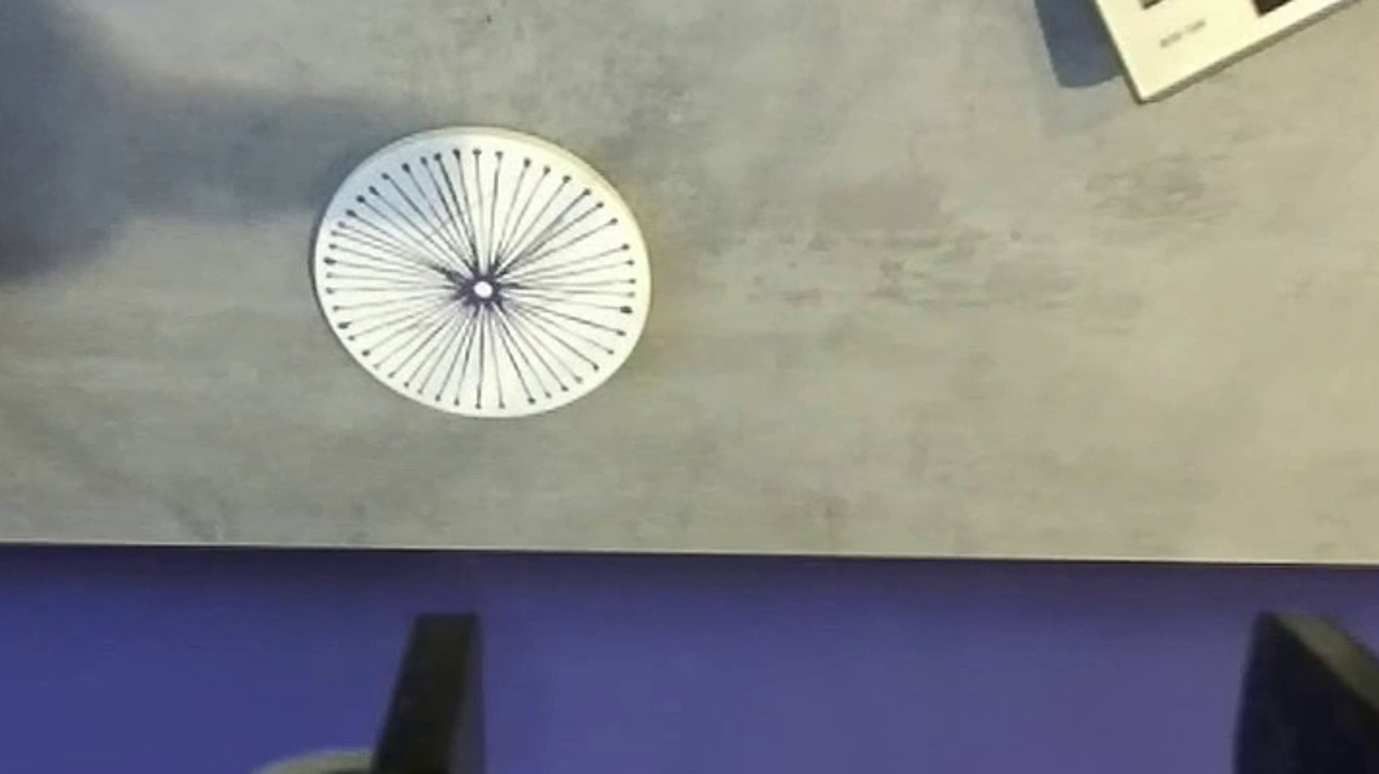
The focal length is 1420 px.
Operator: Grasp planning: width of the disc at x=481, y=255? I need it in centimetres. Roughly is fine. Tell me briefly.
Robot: The estimated width of the disc at x=481, y=255 is 10 cm.
